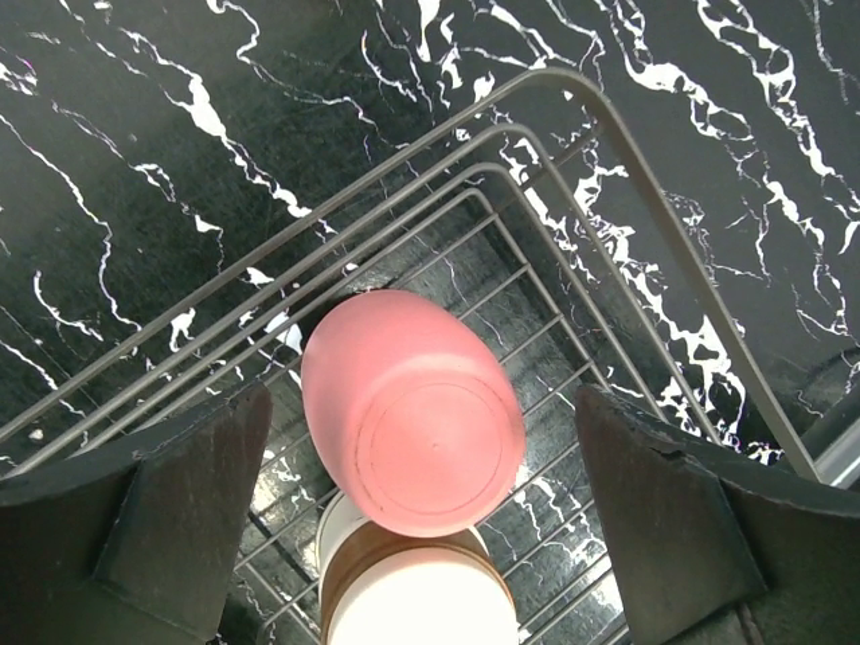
- If y coordinates were measured upward from the bottom edge of the photo, which of the cream cup seen at [418, 591] or the pink cup seen at [410, 410] would have the smaller y?
- the cream cup
- Rotate the picture 90 degrees anticlockwise: which edge, top or bottom, is the dish rack seen at [578, 161] now closer to?
- top
